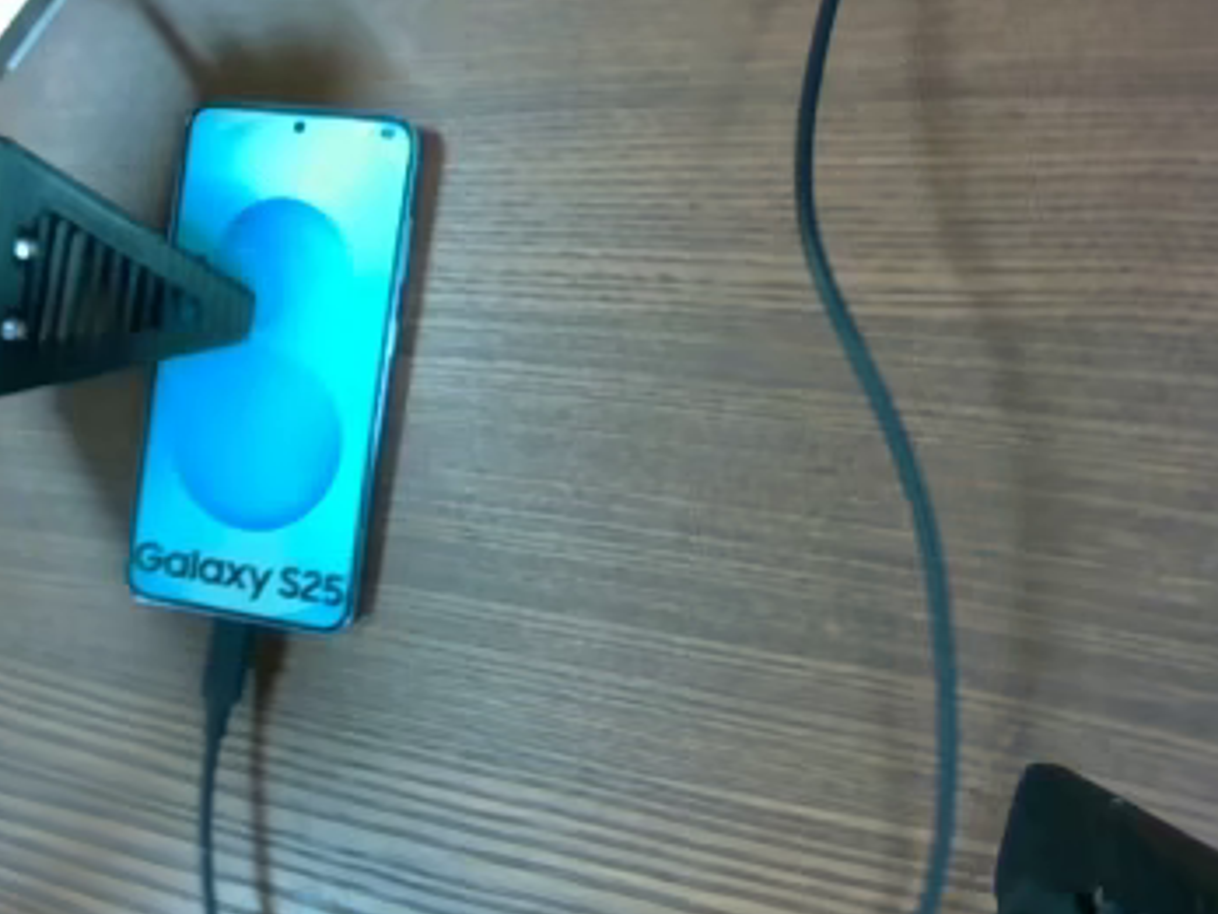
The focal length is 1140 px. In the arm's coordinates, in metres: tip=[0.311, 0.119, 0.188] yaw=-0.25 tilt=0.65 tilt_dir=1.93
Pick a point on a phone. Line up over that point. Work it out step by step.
Phone: at (267, 418)
Going straight down, the gripper lands at: (778, 615)
Error right in the image ~ -0.135 m
Error up in the image ~ 0.049 m
Image right, in the arm's axes = (cos(yaw), sin(yaw)) = (cos(-0.25), sin(-0.25)) = (0.969, -0.247)
Image up, in the arm's axes = (-sin(yaw), cos(yaw)) = (0.247, 0.969)
Move = error right * image right + error up * image up = -0.135 * (0.969, -0.247) + 0.049 * (0.247, 0.969) = (-0.119, 0.081) m
New position = tip + move = (0.311, 0.119) + (-0.119, 0.081) = (0.192, 0.200) m
Length of the move = sqrt((-0.119)**2 + 0.081**2) = 0.144 m
Already lined up (within 0.02 m)? 0.144 >= 0.02, so no
